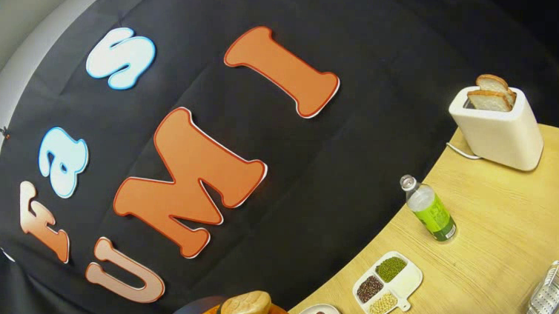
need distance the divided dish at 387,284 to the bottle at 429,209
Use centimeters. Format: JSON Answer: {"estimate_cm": 21.3}
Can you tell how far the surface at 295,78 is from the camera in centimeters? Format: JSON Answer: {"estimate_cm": 60.6}
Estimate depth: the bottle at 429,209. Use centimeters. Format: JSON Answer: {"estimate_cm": 39.7}
